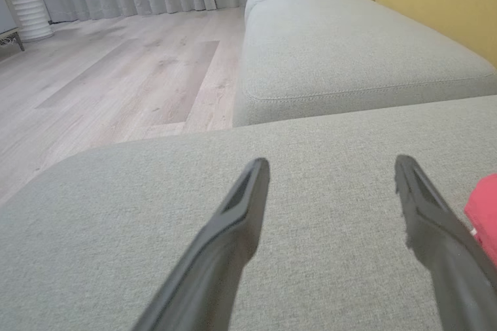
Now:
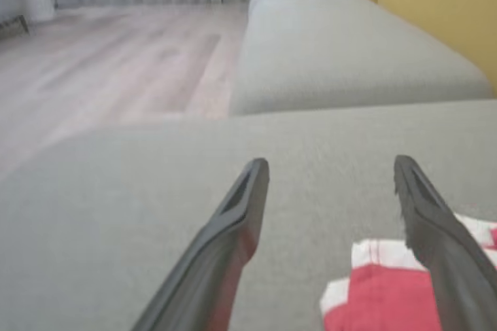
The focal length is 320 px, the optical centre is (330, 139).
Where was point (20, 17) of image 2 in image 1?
[15, 35]
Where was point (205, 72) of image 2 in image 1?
[204, 81]
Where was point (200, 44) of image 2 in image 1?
[197, 52]
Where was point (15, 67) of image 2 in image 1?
[12, 85]
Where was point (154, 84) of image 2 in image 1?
[154, 95]
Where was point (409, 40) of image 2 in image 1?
[413, 36]
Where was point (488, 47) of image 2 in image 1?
[496, 39]
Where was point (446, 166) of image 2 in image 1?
[474, 170]
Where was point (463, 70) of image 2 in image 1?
[472, 64]
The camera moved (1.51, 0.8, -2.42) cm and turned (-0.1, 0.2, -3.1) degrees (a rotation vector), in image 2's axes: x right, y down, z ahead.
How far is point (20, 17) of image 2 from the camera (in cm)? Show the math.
Same point in image 1: (15, 35)
Lens distortion: too large to triangulate
Depth ≈ 228.3 cm
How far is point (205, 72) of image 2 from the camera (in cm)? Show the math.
Same point in image 1: (204, 81)
Lens distortion: small
Corrected for the turn = (204, 81) rotated by (0.1, -0.2, 3.1) degrees = (206, 74)
Parallax in y = 74 - 72 = 2 px, too small to triangulate
Depth ≈ 160.3 cm
